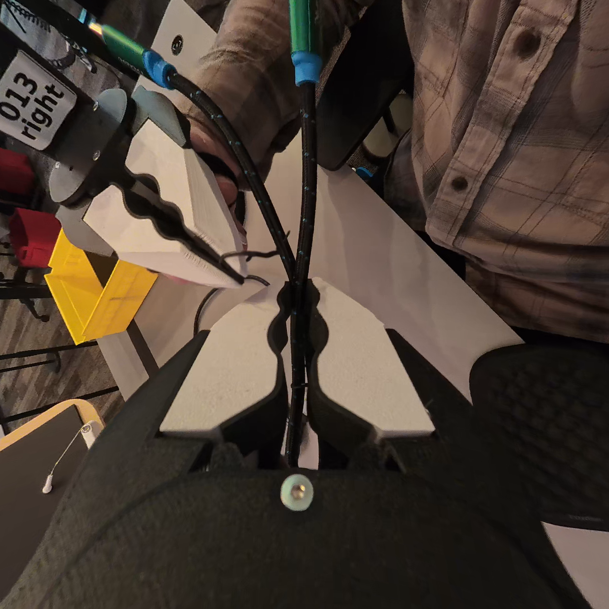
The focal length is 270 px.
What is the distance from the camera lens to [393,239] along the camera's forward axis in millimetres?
355

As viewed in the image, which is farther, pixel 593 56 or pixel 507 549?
pixel 593 56

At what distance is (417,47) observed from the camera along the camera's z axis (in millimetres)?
218

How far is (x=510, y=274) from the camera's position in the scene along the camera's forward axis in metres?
0.31

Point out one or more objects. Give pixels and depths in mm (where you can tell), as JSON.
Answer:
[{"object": "yellow bin", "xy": [96, 296]}, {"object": "thin black twist tie", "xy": [256, 253]}, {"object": "white table", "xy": [378, 248], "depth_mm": 365}, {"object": "green plug", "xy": [299, 21], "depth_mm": 98}, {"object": "plaid shirt", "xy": [521, 157], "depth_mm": 192}]

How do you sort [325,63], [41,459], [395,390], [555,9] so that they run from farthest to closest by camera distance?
[41,459] → [325,63] → [555,9] → [395,390]

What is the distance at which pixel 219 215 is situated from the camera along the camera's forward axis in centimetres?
10.7

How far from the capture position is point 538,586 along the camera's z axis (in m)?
0.04

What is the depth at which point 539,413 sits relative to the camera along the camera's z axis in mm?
280

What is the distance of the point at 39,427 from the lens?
1.418 feet

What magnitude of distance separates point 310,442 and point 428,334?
252 mm

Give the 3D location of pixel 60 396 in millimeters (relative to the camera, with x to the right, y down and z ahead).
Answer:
(-2415, 909, 2629)

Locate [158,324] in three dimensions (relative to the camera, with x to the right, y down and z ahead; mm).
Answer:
(-331, 44, 603)

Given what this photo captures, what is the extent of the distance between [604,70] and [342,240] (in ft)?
0.89

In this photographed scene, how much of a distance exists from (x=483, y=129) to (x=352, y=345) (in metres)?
0.21

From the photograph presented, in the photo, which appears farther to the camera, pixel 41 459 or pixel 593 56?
pixel 41 459

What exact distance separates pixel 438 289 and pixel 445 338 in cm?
6.0

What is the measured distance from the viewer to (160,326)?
60.0cm
